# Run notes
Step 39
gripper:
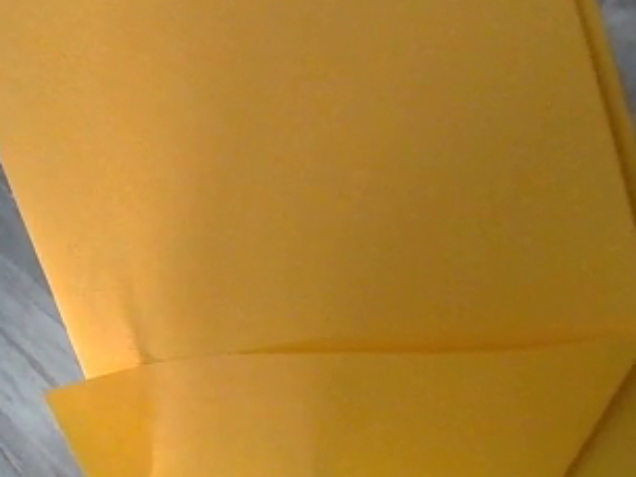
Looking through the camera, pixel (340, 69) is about 7.1 cm away.
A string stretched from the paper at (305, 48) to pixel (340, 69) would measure 0.5 cm.
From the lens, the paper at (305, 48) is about 7.3 cm away.
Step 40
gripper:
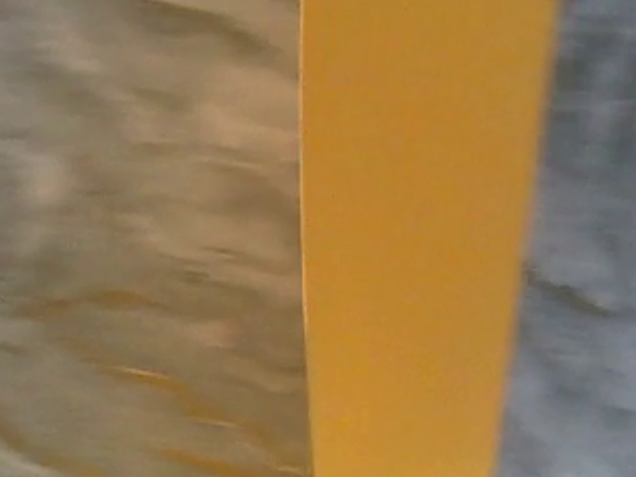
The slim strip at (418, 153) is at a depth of 15.4 cm.
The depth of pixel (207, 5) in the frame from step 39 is 8.2 cm.
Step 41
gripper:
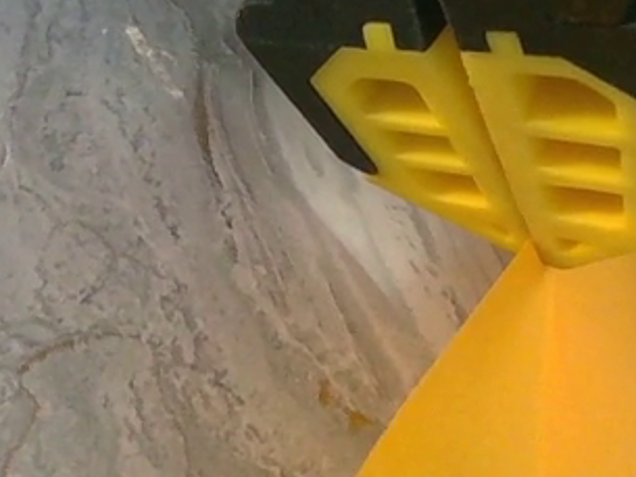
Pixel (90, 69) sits 15.4 cm from the camera.
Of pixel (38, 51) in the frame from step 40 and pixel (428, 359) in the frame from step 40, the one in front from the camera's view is pixel (38, 51) in the frame from step 40.
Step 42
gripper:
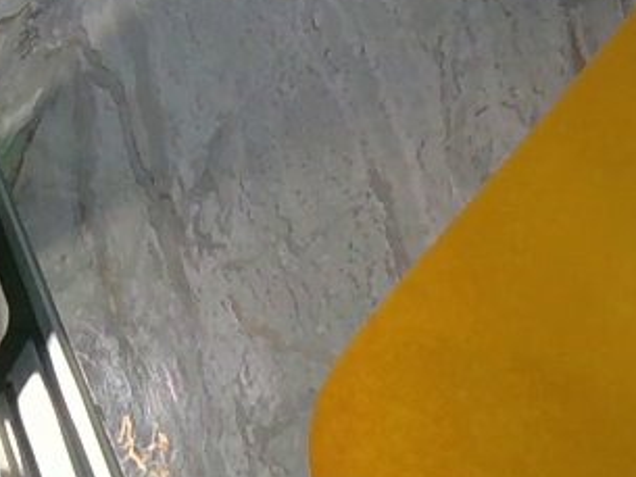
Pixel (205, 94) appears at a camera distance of 26.6 cm.
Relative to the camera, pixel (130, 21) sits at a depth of 31.2 cm.
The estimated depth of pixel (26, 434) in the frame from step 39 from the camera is 17.2 cm.
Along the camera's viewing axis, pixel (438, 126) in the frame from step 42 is 19.2 cm out.
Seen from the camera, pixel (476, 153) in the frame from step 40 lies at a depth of 16.0 cm.
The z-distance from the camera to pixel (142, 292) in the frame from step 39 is 11.1 cm.
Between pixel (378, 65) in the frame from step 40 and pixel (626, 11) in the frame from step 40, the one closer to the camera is pixel (378, 65) in the frame from step 40.
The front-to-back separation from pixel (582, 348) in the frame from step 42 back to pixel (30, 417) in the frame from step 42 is 16.9 cm.
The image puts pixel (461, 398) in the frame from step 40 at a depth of 16.3 cm.
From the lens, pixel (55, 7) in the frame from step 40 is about 11.8 cm away.
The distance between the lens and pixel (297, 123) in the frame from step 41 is 16.9 cm.
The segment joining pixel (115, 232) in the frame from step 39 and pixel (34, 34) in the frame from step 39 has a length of 3.0 cm.
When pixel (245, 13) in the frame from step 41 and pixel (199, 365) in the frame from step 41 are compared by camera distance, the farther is pixel (199, 365) in the frame from step 41.
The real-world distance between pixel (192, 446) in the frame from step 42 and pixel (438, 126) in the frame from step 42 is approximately 11.9 cm.
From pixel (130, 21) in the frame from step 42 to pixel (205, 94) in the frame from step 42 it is 6.9 cm.
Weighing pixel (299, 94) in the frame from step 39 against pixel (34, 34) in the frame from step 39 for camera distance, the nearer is pixel (299, 94) in the frame from step 39.
